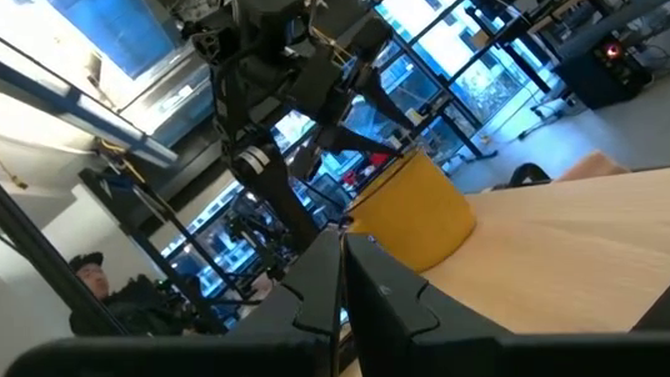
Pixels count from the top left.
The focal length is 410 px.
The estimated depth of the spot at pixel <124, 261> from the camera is 4.12 meters.
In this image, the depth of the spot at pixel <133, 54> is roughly 2.87 meters.
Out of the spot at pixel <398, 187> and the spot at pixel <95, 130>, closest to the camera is the spot at pixel <398, 187>.
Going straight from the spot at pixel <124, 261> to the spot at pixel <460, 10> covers 4.61 meters.
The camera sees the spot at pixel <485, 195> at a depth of 0.47 meters.
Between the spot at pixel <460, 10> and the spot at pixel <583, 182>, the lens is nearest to the spot at pixel <583, 182>.
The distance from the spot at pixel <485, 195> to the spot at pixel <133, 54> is 3.08 meters.
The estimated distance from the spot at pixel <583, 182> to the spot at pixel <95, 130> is 3.04 meters.
